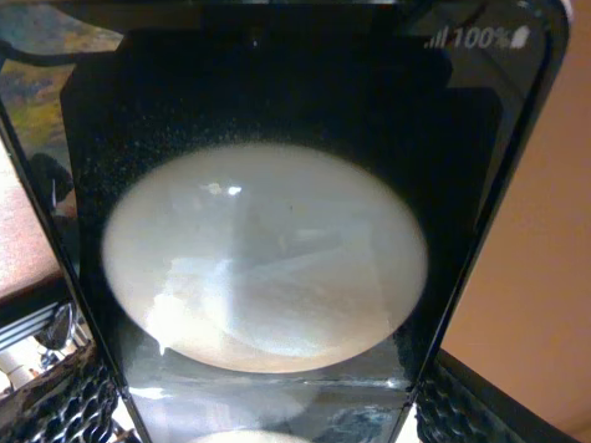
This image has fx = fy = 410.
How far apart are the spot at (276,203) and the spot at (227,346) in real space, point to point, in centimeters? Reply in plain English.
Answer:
The segment joining the spot at (276,203) and the spot at (227,346) has a length of 3.7 cm.
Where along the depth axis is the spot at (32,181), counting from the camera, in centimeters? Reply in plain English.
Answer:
The distance from the camera to the spot at (32,181) is 6.2 cm.
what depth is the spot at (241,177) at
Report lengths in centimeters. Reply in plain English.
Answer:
The z-distance from the camera to the spot at (241,177) is 6.3 cm.
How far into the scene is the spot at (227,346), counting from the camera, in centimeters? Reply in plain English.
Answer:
The spot at (227,346) has a depth from the camera of 8.5 cm.
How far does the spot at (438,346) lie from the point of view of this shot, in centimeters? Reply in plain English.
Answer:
From where the picture was taken, the spot at (438,346) is about 8.5 cm away.
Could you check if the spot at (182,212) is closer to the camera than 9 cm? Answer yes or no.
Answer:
Yes
